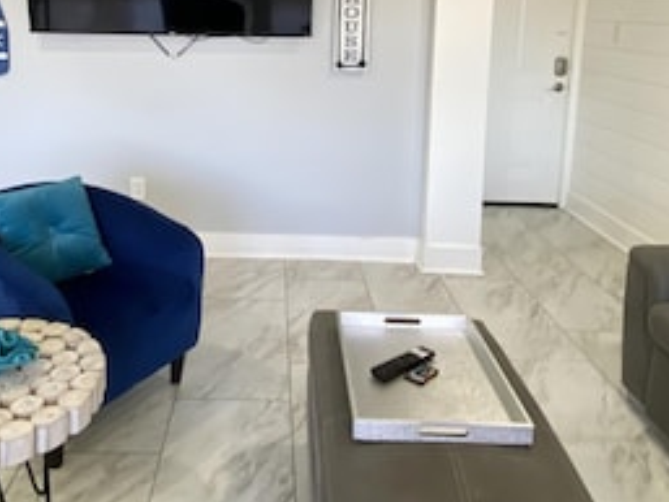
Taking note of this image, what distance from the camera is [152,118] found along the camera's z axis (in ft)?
12.1

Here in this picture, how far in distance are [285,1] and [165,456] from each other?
2.24 metres

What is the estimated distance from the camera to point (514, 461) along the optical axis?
1.64 metres

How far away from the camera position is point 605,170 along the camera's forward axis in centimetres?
456

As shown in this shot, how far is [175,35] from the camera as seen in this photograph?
351 centimetres

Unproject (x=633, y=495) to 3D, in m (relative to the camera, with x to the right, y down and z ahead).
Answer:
(0.87, 0.68, 2.33)

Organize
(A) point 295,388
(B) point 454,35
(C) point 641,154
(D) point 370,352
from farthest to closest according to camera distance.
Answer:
(C) point 641,154 > (B) point 454,35 > (A) point 295,388 > (D) point 370,352

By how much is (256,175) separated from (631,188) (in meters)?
2.23

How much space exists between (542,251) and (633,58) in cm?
127

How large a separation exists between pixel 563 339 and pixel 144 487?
1.91 meters

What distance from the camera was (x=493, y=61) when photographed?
188 inches

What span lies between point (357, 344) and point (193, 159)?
2.01m

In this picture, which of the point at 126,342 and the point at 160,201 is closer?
the point at 126,342

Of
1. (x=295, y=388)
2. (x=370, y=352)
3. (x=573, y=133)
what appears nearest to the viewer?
(x=370, y=352)

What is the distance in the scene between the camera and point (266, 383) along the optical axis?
2744mm

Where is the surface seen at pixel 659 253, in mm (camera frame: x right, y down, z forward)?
(1100, -24, 2512)

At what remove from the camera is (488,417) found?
1.77m

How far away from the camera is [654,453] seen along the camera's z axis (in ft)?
8.29

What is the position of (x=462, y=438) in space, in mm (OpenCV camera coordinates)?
(276, 394, 1698)

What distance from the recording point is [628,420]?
270 centimetres

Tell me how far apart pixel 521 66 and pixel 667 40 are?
1.14 m
